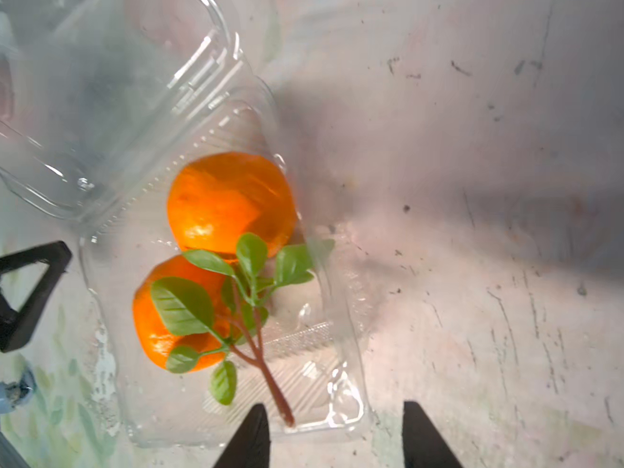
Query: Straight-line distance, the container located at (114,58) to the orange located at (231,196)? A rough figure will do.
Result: ~22 centimeters
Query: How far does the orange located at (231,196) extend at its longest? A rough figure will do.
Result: ~6 centimeters
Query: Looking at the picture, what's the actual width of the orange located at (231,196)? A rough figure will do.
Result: ~5 centimeters
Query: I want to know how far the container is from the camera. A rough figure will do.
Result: ~27 centimeters
